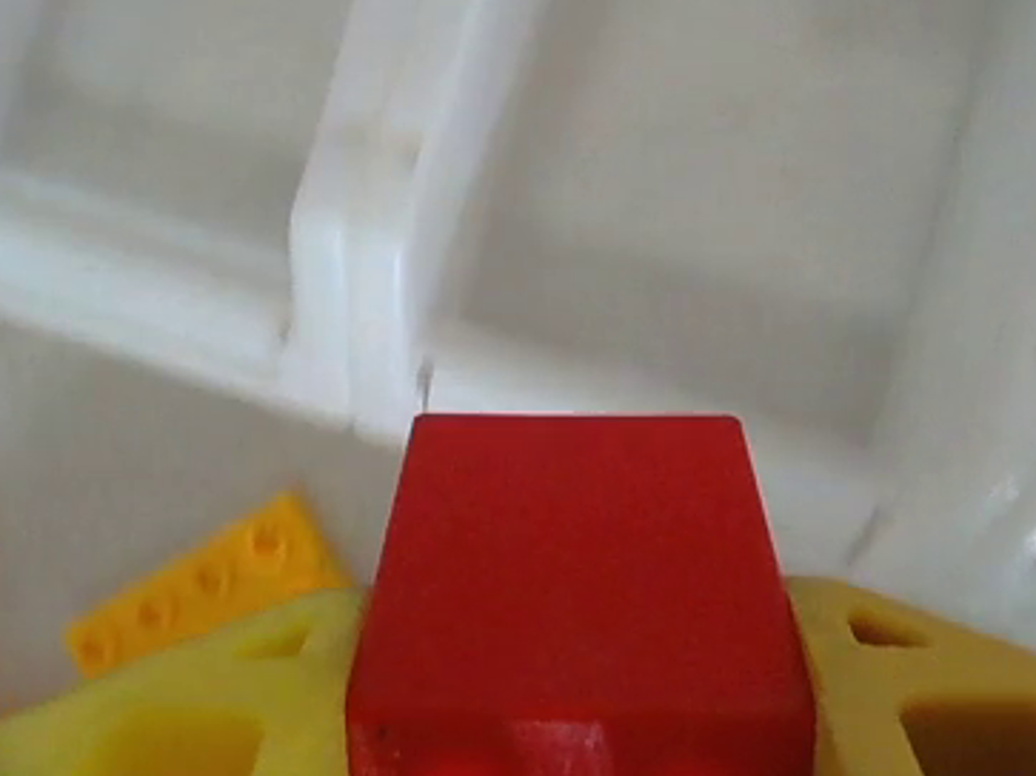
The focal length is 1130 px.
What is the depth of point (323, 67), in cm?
26.8
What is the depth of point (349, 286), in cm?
19.8
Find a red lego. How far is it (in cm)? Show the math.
Location: (583, 700)
Opposite edges: (355, 661), (803, 661)
Apparent size = 803 − 355 = 448 px
Physical size ≈ 3.0 cm
Distance from the camera = focal length × physical size / apparent size = 1130 × 3.0 / 448 = 7.6 cm
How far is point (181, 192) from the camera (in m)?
0.269
